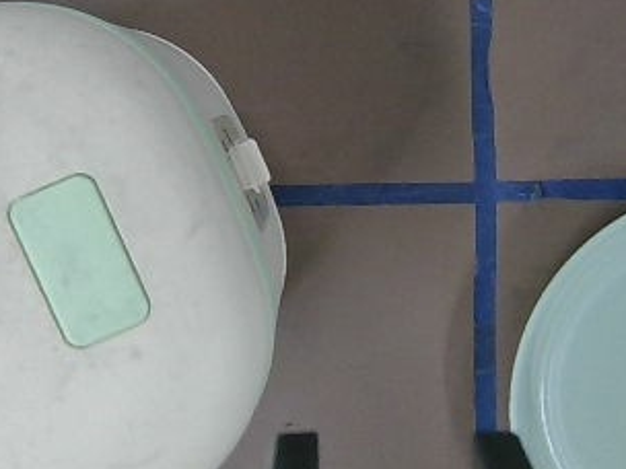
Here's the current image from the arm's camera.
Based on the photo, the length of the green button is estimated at 1.8 in.
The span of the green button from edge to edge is 1.0 in.
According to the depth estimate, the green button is 10.3 in from the camera.
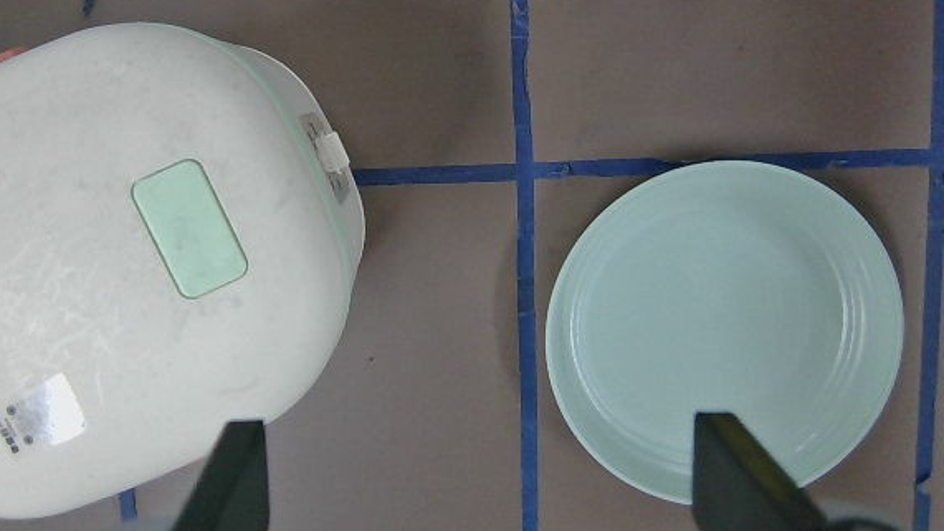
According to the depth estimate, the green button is 10.3 in from the camera.
